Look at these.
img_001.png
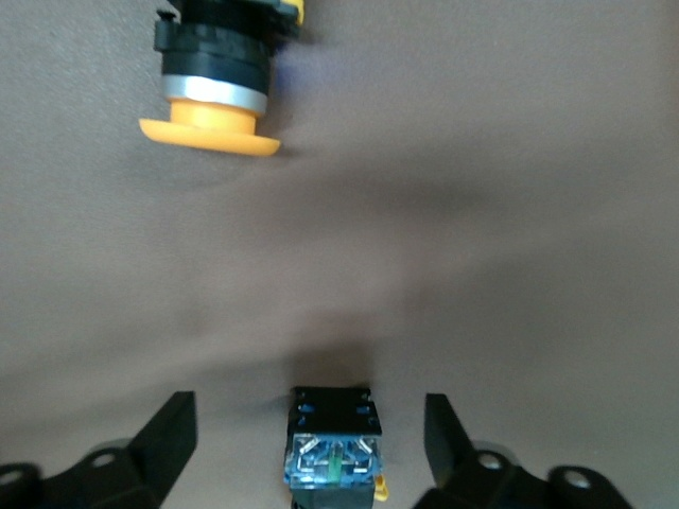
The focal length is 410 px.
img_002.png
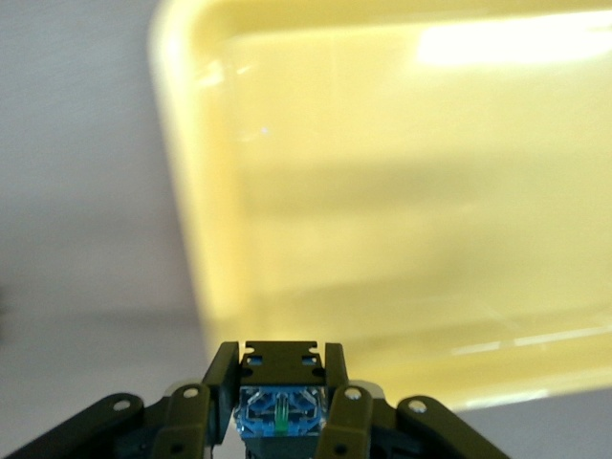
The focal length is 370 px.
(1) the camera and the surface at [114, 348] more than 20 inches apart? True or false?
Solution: false
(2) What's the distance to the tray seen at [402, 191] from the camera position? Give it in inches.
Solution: 9.1
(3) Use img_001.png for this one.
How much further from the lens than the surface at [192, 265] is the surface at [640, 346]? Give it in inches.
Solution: 1.0
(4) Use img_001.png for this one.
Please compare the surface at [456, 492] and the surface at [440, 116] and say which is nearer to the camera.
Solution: surface at [456, 492]
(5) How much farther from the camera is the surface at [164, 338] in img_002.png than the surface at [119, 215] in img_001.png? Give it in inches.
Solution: 3.9
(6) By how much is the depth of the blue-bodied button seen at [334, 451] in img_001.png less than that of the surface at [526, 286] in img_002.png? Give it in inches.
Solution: 4.5
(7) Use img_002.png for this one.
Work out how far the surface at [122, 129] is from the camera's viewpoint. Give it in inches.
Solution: 8.1
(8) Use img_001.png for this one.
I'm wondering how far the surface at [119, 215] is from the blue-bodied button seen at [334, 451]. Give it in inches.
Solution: 4.5
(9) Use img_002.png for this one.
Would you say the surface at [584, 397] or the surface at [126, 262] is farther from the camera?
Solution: surface at [584, 397]
